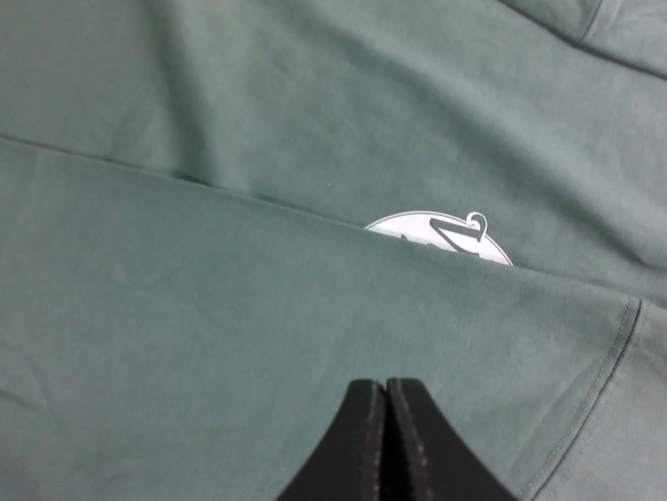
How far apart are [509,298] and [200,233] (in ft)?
0.431

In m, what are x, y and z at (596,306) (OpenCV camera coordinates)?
(0.107, 0.023, 0.252)

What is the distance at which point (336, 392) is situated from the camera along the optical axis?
250mm

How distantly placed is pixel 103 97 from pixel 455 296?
17.8 centimetres

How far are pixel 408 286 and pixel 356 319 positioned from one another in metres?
0.025

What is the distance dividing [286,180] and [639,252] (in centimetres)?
15.1

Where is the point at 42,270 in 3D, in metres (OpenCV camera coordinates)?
(-0.121, 0.008, 0.270)

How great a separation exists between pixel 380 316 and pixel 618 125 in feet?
0.439

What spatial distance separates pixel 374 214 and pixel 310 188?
30 millimetres

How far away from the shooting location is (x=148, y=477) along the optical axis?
25.0 centimetres

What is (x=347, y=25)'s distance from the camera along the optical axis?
28.8 cm

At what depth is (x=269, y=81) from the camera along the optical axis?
0.939 ft

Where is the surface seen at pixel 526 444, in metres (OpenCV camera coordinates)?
(0.075, 0.076, 0.242)

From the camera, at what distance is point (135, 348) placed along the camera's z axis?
260mm

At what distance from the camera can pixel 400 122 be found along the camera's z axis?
27.7 centimetres

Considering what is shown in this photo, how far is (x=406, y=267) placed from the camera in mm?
259

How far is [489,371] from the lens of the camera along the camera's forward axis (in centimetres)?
24.8

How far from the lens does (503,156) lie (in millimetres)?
269
